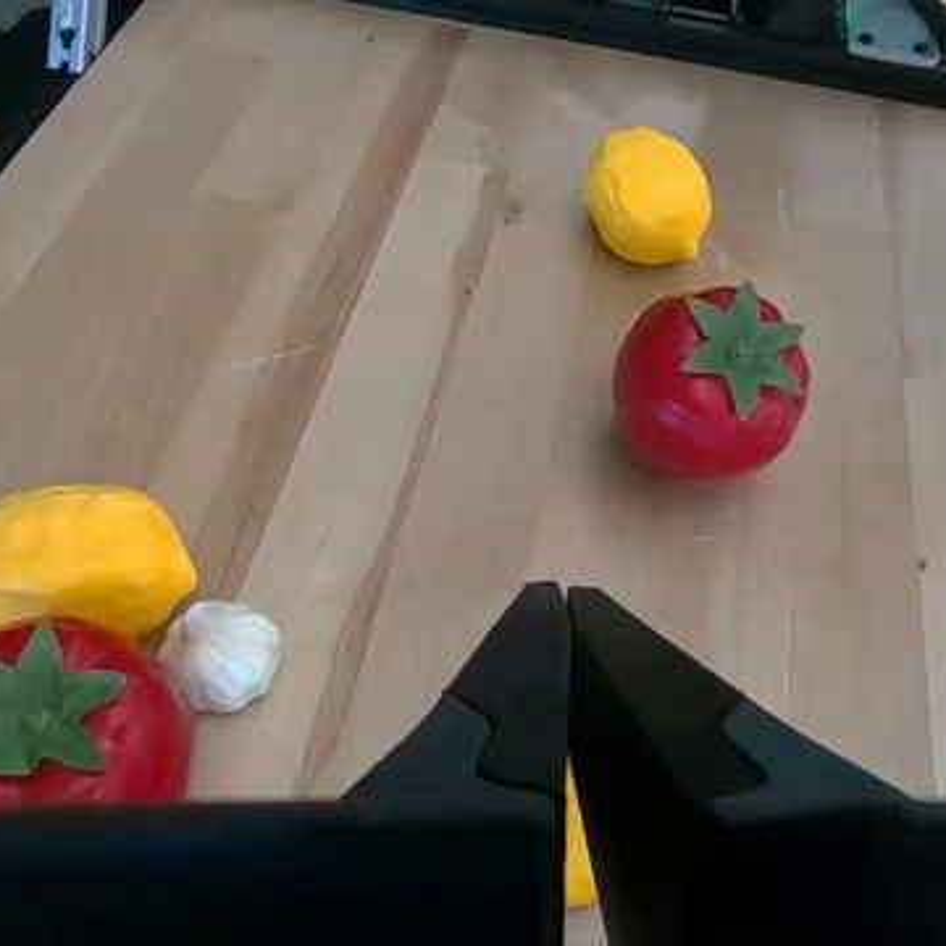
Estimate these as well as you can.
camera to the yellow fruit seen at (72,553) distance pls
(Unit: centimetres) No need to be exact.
25 centimetres
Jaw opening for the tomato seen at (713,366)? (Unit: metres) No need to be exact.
0.07 metres
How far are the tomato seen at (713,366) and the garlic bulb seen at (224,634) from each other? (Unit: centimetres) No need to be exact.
18 centimetres
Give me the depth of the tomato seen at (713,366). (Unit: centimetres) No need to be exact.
28 centimetres
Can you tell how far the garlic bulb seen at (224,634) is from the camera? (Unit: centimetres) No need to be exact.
26 centimetres
